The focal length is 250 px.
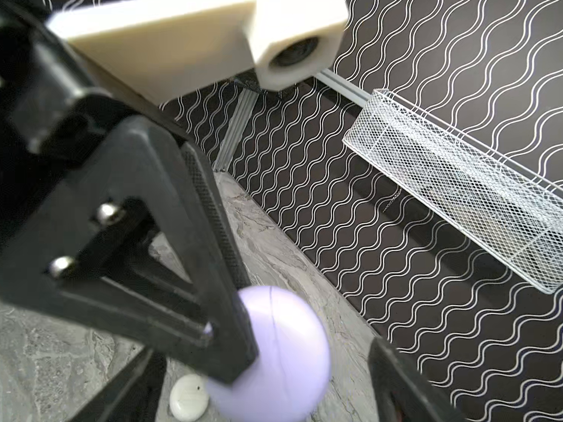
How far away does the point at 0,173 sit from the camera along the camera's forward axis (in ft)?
0.201

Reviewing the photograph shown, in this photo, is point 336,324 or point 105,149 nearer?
point 105,149

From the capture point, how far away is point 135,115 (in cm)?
7.2

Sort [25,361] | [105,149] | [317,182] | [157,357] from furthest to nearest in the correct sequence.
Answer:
[317,182]
[25,361]
[157,357]
[105,149]

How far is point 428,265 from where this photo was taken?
591 mm

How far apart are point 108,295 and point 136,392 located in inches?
1.11

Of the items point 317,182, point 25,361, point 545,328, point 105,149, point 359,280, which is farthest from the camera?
point 317,182

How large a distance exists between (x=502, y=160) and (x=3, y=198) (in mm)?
669

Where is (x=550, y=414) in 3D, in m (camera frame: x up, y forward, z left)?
(-0.354, 0.502, -0.498)

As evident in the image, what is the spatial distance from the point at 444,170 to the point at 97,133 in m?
0.486

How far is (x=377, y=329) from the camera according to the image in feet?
2.179

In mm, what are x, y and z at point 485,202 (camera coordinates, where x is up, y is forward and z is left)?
(12, 411, -316)

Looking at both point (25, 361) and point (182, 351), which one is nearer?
point (182, 351)

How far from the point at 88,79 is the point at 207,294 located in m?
0.062

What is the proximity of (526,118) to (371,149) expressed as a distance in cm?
27.7

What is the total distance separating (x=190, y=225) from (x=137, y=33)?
55 millimetres

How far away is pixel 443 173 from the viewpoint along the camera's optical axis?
43.4 cm

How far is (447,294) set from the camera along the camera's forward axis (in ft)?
1.892

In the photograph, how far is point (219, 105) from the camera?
0.755 meters

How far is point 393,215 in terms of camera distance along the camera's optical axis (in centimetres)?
62.3

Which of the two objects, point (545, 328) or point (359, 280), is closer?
point (545, 328)

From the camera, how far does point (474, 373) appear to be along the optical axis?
560 millimetres

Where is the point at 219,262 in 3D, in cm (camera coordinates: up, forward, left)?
(-1.6, 8.2, 2.1)
